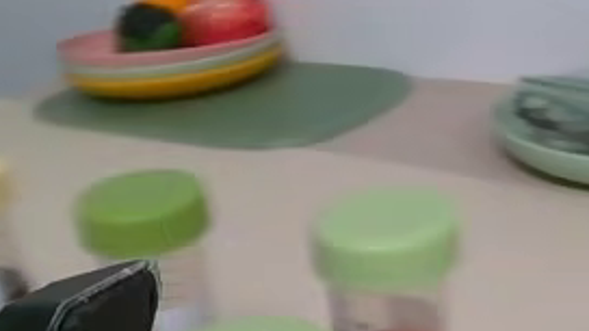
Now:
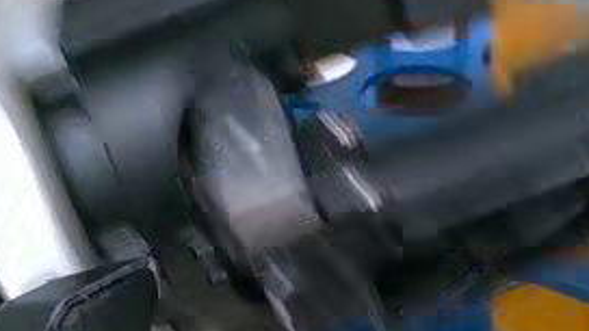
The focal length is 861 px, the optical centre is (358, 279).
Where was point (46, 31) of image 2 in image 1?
out of view
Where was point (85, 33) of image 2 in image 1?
out of view
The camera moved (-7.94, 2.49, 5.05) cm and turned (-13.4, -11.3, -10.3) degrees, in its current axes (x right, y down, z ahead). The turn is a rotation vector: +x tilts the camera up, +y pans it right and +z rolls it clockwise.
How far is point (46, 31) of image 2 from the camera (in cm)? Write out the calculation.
In image 1: out of view, so can't triangulate
Depth: about 10.9 cm
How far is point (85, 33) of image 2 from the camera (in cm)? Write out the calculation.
In image 1: out of view, so can't triangulate
Depth: about 11.0 cm
